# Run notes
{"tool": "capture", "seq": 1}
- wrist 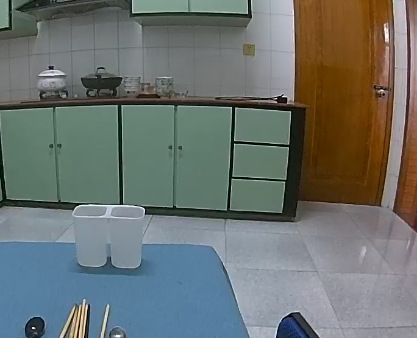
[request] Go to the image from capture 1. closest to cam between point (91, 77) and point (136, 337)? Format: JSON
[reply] {"answer": "point (136, 337)"}
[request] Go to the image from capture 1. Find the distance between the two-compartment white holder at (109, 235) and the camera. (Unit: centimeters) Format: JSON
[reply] {"answer_cm": 76}
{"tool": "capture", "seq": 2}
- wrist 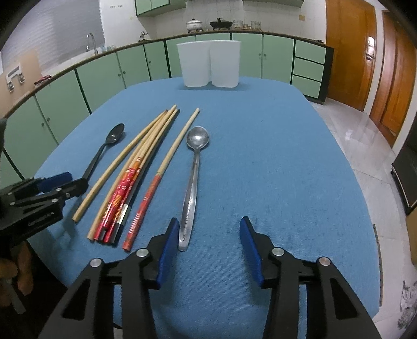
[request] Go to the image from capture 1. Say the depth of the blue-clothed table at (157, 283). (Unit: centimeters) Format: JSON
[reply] {"answer_cm": 74}
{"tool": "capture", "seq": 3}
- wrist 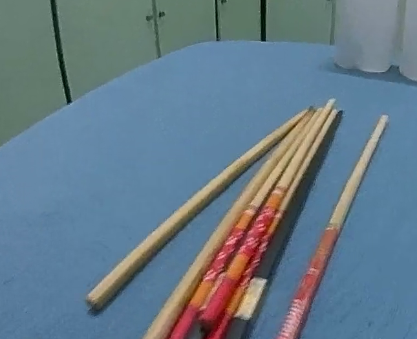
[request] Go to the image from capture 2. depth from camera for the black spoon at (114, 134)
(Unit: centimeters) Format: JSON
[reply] {"answer_cm": 23}
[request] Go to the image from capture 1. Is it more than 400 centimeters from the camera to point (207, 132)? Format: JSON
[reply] {"answer": false}
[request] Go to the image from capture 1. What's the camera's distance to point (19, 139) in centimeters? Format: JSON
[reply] {"answer_cm": 245}
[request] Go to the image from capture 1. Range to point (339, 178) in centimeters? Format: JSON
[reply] {"answer_cm": 304}
